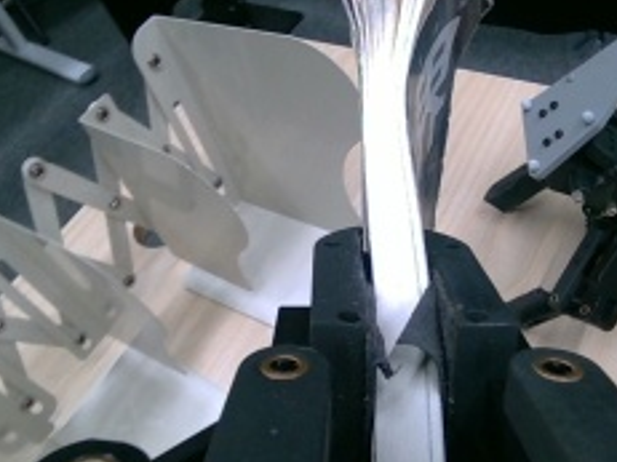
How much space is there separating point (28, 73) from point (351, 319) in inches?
82.54

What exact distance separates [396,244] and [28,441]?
34.6cm

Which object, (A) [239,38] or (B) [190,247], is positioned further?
(B) [190,247]

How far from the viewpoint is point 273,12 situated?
65.27 inches

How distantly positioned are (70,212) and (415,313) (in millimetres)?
1502

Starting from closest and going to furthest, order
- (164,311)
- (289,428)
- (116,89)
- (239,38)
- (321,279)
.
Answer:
(289,428), (321,279), (239,38), (164,311), (116,89)

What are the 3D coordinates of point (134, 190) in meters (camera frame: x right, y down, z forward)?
(-0.107, -0.024, 0.365)

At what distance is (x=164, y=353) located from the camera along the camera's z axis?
0.355 m

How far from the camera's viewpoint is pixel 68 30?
2029 mm

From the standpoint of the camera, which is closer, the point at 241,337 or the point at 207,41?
the point at 207,41

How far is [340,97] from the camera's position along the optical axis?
0.313 metres

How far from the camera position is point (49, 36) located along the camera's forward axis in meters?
2.034

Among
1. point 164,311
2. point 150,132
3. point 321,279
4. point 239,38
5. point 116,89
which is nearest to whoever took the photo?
point 321,279

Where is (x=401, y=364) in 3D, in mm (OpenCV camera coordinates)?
(14, 20, 85)

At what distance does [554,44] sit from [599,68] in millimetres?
1162

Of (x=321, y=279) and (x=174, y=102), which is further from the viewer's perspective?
(x=174, y=102)

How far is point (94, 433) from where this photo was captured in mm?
380

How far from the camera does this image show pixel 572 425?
0.060 meters

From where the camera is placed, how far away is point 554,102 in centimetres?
28.6

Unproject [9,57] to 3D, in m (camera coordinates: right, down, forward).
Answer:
(-0.998, -0.580, 2.000)

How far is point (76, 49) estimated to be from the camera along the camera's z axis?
6.340 ft

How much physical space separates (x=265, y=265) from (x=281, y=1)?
1.427m
